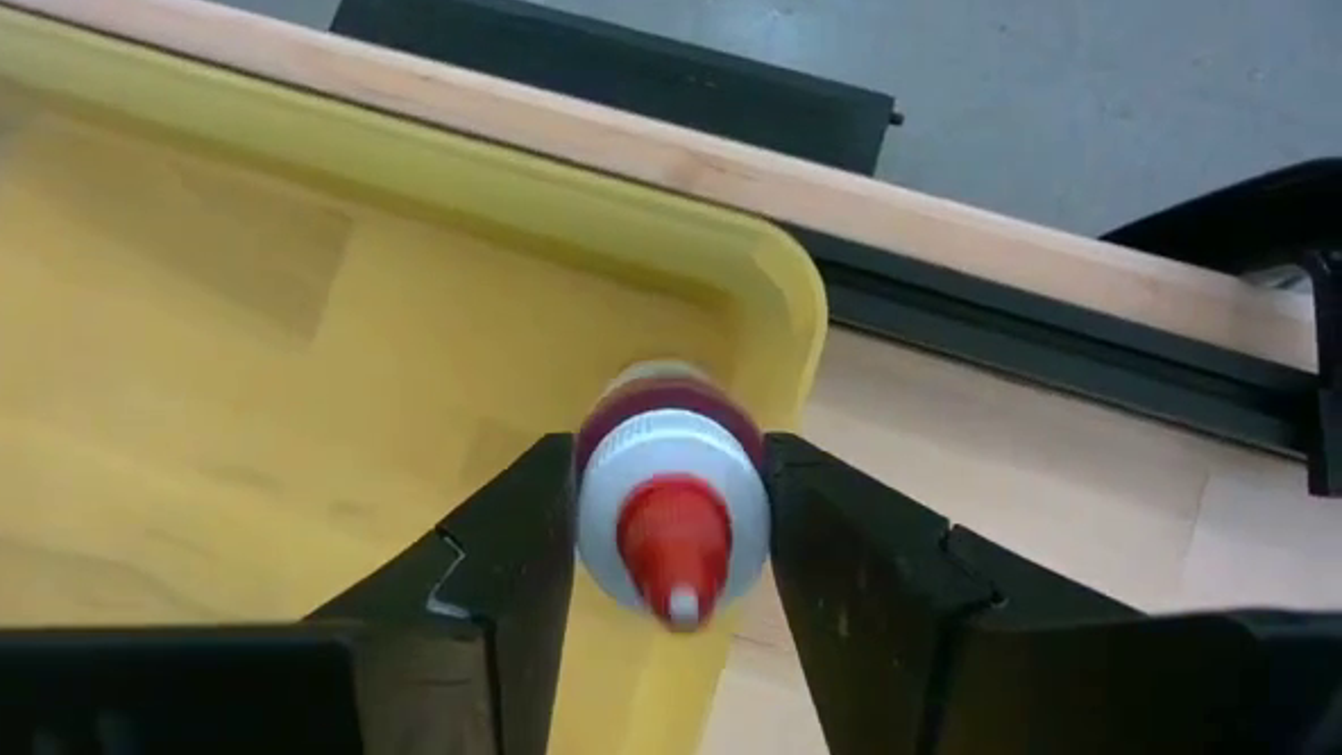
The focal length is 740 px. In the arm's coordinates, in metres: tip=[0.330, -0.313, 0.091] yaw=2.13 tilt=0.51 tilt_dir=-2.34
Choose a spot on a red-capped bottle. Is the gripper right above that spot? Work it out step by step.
Red-capped bottle: at (667, 495)
Going straight down, the gripper lands at: (682, 471)
Error right in the image ≈ -0.001 m
Error up in the image ≈ -0.003 m
Image right, in the arm's axes = (cos(yaw), sin(yaw)) = (cos(2.13), sin(2.13)) = (-0.531, 0.848)
Image up, in the arm's axes = (-sin(yaw), cos(yaw)) = (-0.848, -0.531)
Move = error right × image right + error up × image up = -0.001 × (-0.531, 0.848) + (-0.003) × (-0.848, -0.531) = (0.003, 0.001) m
Target = tip + move = (0.330, -0.313) + (0.003, 0.001) = (0.333, -0.312) m
Length of the move = √(0.003² + 0.001²) = 0.003 m
Lined up (within 0.02 m)? 0.003 < 0.02, so yes
